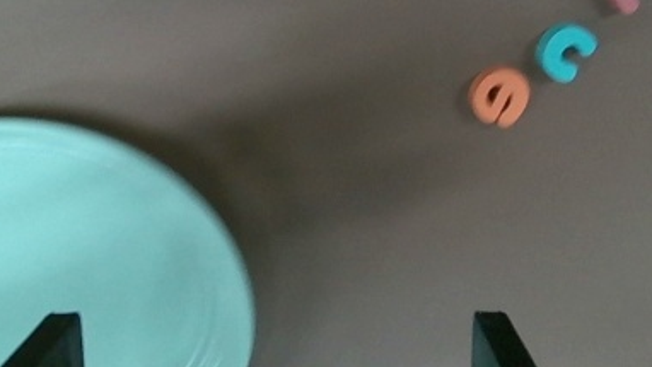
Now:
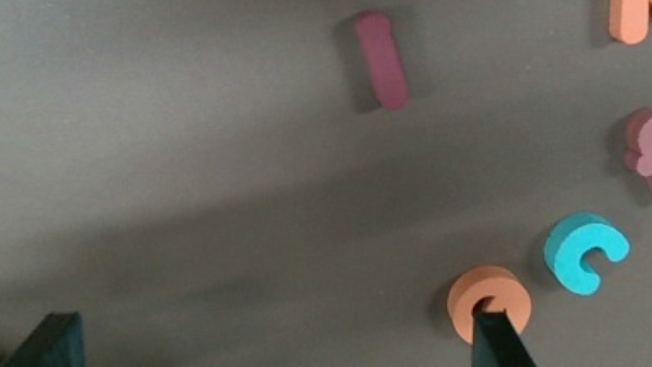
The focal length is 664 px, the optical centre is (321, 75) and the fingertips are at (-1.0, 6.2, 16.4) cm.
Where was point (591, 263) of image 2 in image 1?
[569, 58]
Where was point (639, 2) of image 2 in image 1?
out of view
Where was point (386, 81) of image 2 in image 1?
out of view
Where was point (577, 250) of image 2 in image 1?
[558, 49]
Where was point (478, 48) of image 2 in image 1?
out of view
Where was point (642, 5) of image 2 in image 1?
out of view
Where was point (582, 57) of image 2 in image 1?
out of view
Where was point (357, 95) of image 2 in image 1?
out of view
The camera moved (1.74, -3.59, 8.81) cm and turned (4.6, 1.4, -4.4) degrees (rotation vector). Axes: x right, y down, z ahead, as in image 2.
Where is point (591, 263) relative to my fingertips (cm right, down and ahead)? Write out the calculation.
Same point in image 1: (569, 58)
Lens distortion: small
Corrected for the turn = (569, 58) rotated by (-4.6, -1.4, 4.4) degrees = (550, 130)
Parallax in y = 130 - 263 = -133 px
Pixels from centre = 130 - 75 = 55 px
Depth = (focal length * move down - pixels from centre * move ahead) / parallax = (664 * (-3.59) - 55 * 8.81) / (-133) = (-2383.76 - 484.55) / (-133) = -2868.31 / (-133) = 21.6 cm
Right of the camera = (x - centre x) * depth / focal length = (591 - 321) * 21.6 / 664 = 8.8 cm
Down from the camera = (y - centre y) * depth / focal length = (263 - 75) * 21.6 / 664 = 6.1 cm
From the fingertips = (right, down, depth) - fingertips = (8.8, 6.1, 21.6) - (-1.0, 6.2, 16.4) = (9.8, -0.1, 5.2) cm
Between the fingers? no
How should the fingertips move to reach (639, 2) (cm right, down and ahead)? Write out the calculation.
Same point in image 1: out of view, so can't triangulate
Depth by eye ≈ 18.8 cm
Right of the camera = (x - centre x) * depth / focal length = (639 - 321) * 18.8 / 664 = 9.0 cm
Down from the camera = (y - centre y) * depth / focal length = (2 - 75) * 18.8 / 664 = -2.1 cm
From the fingertips = (right, down, depth) - fingertips = (9.0, -2.1, 18.8) - (-1.0, 6.2, 16.4) = (10.0, -8.3, 2.4) cm
Between the fingers? no
